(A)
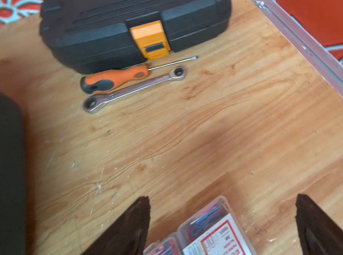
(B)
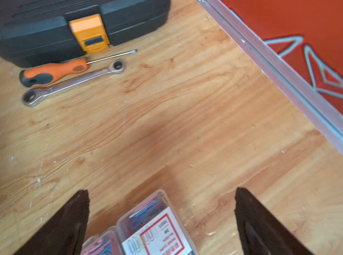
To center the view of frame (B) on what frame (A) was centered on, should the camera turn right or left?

Left

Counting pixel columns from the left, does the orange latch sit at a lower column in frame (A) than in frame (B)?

No

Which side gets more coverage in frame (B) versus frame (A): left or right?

Right

